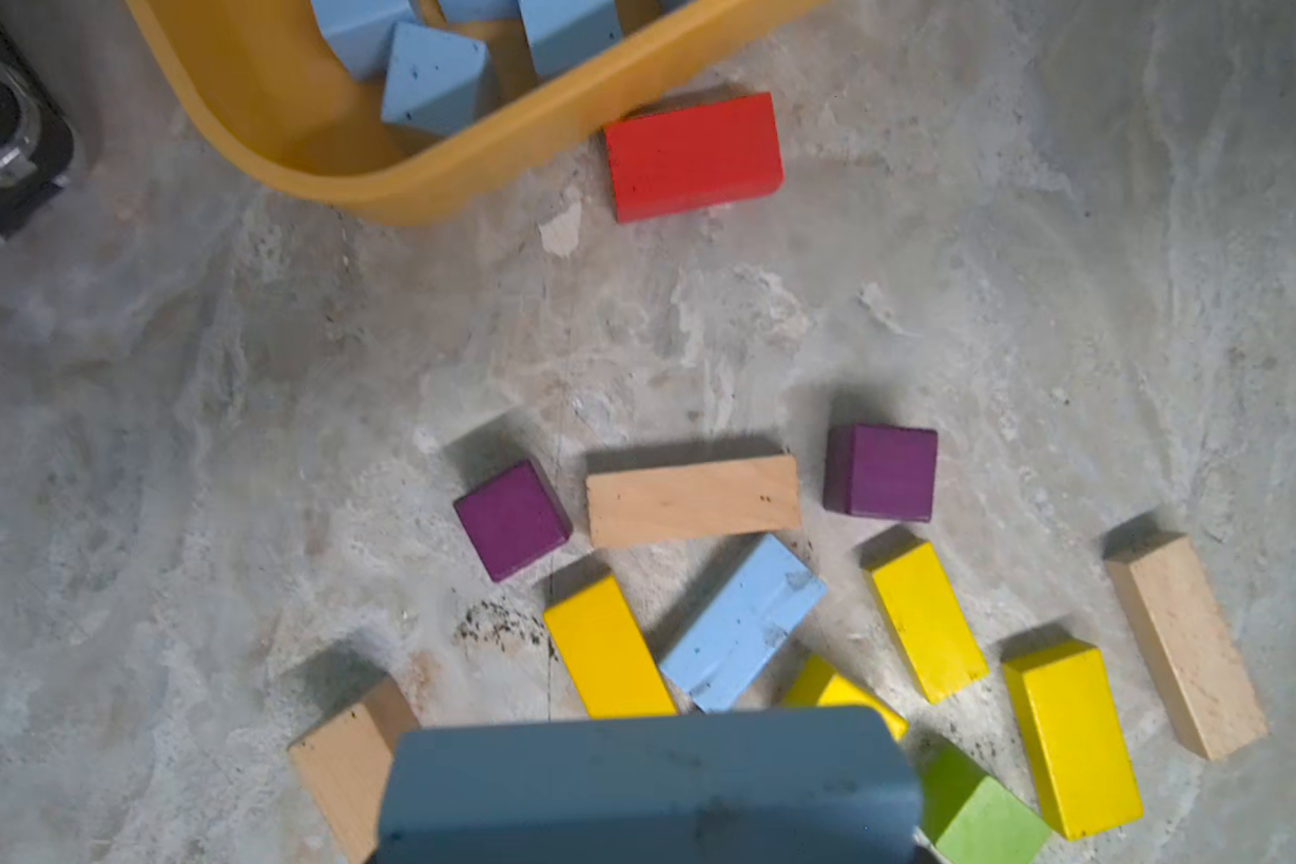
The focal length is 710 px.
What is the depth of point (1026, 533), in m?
0.269
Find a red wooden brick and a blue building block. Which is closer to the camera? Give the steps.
Red wooden brick: at (699, 156), depth ≈ 24.9 cm
Blue building block: at (636, 851), depth ≈ 7.8 cm
Compare the depths: 7.8 < 24.9
Closer: blue building block
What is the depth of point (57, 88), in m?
0.257
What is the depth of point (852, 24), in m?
0.263
